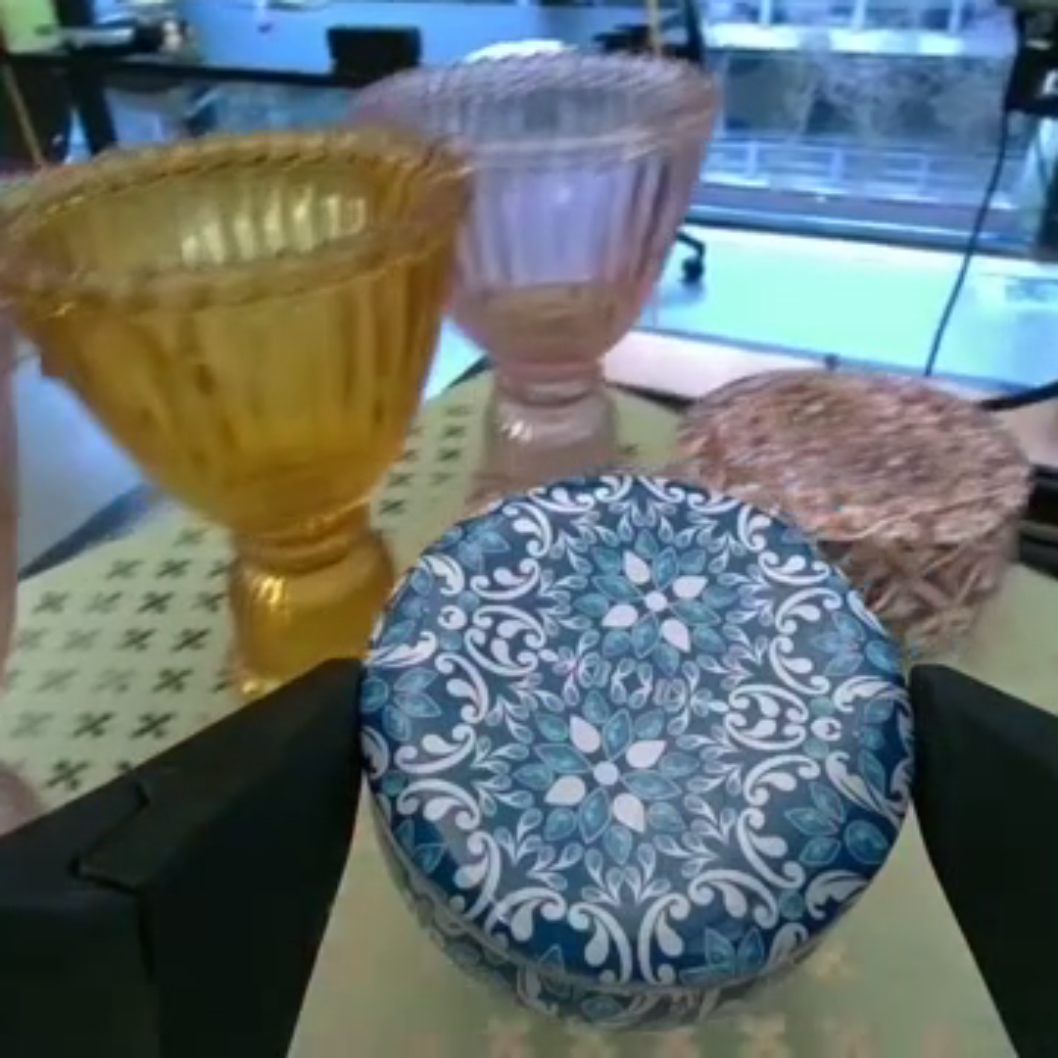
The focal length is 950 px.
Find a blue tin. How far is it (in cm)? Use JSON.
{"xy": [630, 733], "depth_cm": 9.8}
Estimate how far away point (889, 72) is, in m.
2.819
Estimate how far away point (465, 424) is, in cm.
25.0
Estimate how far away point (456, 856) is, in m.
0.091
